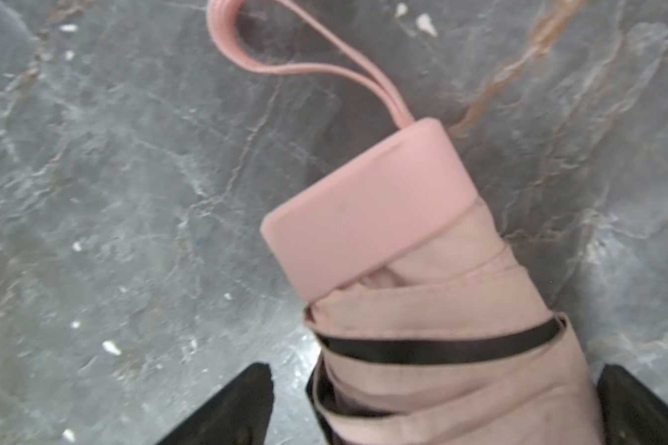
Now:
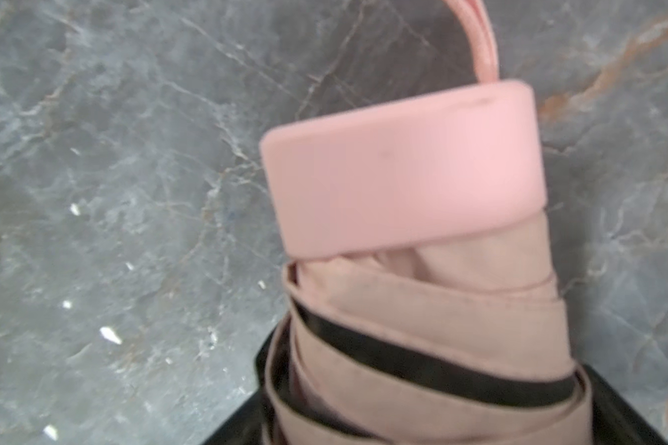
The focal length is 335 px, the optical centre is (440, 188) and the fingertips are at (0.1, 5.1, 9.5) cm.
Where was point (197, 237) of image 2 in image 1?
[173, 261]
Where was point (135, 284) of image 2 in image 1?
[127, 304]
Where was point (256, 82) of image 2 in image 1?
[207, 136]
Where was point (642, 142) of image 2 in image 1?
[511, 158]
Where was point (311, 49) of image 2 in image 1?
[246, 108]
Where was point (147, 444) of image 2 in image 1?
[147, 440]
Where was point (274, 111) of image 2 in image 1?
[223, 157]
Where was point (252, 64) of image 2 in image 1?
[203, 123]
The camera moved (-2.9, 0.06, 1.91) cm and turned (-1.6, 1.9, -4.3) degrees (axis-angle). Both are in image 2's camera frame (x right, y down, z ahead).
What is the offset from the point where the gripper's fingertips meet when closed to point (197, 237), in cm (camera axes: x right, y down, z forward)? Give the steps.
In image 1: (173, 261)
Lens distortion: small
Corrected for the turn = (173, 261) rotated by (1.6, -1.9, 4.3) degrees = (151, 232)
Disparity in x = 151 - 197 = -46 px
Pixels from centre = 151 - 440 = -289 px
Depth = (focal length * move right - pixels from centre * move ahead) / disparity = (335 * (-2.9) - (-289) * 1.91) / (-46) = (-971.5 - (-551.99)) / (-46) = -419.51 / (-46) = 9.1 cm
Right of the camera = (x - centre x) * depth / focal length = (197 - 440) * 9.1 / 335 = -6.6 cm
Down from the camera = (y - centre y) * depth / focal length = (237 - 188) * 9.1 / 335 = 1.3 cm
Offset = (right, down, depth) - fingertips = (-6.6, 1.3, 9.1) - (0.1, 5.1, 9.5) = (-6.7, -3.8, -0.4) cm
Would closing now pinch that exact spot? no
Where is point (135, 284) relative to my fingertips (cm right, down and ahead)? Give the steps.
In image 1: (127, 304)
Lens distortion: small
Corrected for the turn = (127, 304) rotated by (1.6, -1.9, 4.3) degrees = (101, 273)
Disparity in x = 101 - 135 = -34 px
Pixels from centre = 101 - 440 = -339 px
Depth = (focal length * move right - pixels from centre * move ahead) / disparity = (335 * (-2.9) - (-339) * 1.91) / (-34) = (-971.5 - (-647.49)) / (-34) = -324.01 / (-34) = 9.5 cm
Right of the camera = (x - centre x) * depth / focal length = (135 - 440) * 9.5 / 335 = -8.6 cm
Down from the camera = (y - centre y) * depth / focal length = (284 - 188) * 9.5 / 335 = 2.7 cm
Offset = (right, down, depth) - fingertips = (-8.6, 2.7, 9.5) - (0.1, 5.1, 9.5) = (-8.7, -2.4, 0.0) cm
Would closing now pinch that exact spot? no
